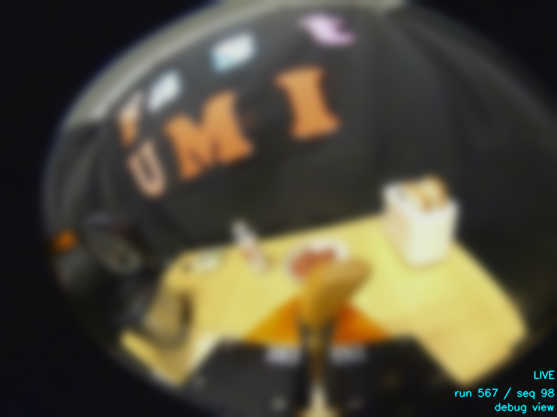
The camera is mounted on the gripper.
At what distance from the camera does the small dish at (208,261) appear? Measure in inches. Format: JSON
{"value_in": 29.1}
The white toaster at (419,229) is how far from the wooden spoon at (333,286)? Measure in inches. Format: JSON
{"value_in": 12.4}
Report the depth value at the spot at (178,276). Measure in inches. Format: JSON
{"value_in": 28.1}
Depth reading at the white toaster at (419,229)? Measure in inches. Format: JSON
{"value_in": 11.1}
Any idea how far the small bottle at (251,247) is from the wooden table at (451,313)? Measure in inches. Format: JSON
{"value_in": 20.5}
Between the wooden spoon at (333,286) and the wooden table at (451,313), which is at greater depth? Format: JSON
{"value": "wooden table"}
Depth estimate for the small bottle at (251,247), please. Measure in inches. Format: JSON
{"value_in": 20.2}
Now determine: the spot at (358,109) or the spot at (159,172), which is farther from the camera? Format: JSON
{"value": "spot at (159,172)"}
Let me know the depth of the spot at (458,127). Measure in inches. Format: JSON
{"value_in": 15.1}
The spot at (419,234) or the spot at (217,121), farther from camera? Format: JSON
{"value": "spot at (217,121)"}
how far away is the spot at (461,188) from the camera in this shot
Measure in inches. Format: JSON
{"value_in": 18.1}
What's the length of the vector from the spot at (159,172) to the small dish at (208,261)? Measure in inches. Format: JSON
{"value_in": 20.9}
